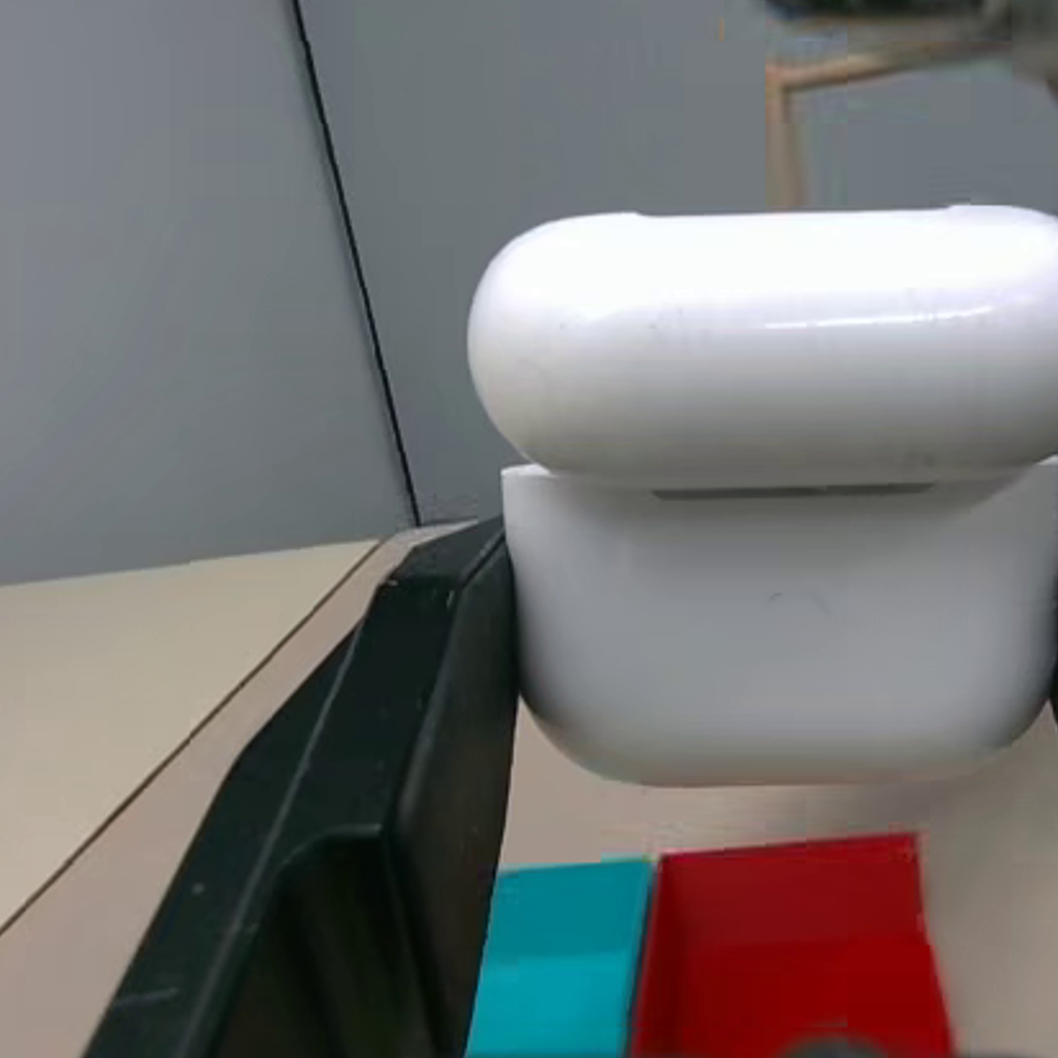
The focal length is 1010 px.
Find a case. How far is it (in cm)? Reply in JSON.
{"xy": [794, 507], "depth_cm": 8.4}
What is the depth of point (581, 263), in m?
0.07
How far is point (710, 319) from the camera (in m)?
0.07
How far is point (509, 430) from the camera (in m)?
0.08
